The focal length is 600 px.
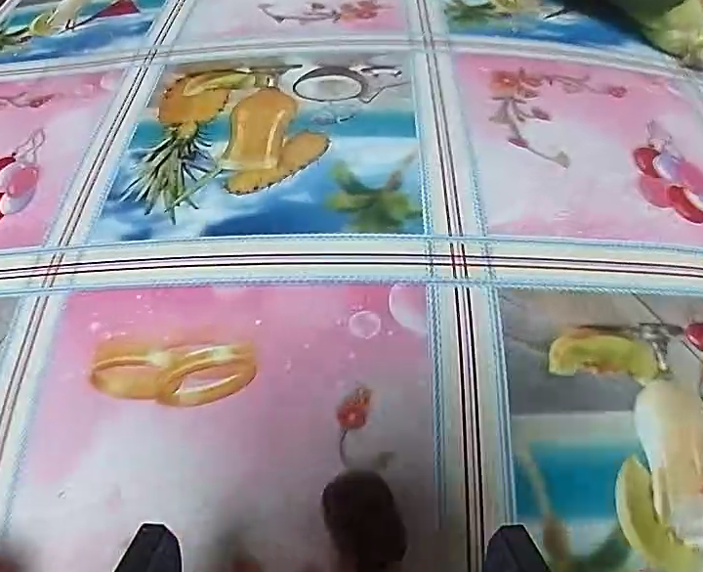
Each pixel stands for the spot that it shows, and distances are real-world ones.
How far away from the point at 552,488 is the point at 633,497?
2.4 cm

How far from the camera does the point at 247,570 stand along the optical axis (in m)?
0.135

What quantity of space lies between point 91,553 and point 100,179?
0.148 meters

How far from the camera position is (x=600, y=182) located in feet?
0.713

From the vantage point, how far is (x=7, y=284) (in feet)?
0.641

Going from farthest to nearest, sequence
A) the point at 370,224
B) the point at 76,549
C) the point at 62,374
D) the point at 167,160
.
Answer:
the point at 167,160 → the point at 370,224 → the point at 62,374 → the point at 76,549

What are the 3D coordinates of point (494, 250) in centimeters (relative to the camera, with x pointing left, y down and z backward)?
(-4.7, -1.2, -19.5)

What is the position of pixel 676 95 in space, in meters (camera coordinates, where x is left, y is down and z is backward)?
(-0.160, -0.100, -0.260)

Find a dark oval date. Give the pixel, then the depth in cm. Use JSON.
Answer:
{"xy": [362, 519], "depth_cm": 14.3}

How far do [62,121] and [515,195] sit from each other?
0.203 meters

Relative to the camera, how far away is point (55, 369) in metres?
0.172

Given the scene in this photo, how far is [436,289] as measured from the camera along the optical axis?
0.185 metres

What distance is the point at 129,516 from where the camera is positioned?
144 millimetres

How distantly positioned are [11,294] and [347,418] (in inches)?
5.10

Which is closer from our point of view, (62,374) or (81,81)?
(62,374)

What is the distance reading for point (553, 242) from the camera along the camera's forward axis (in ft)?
0.648

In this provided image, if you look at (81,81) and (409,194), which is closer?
(409,194)

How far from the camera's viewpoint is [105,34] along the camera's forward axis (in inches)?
12.03
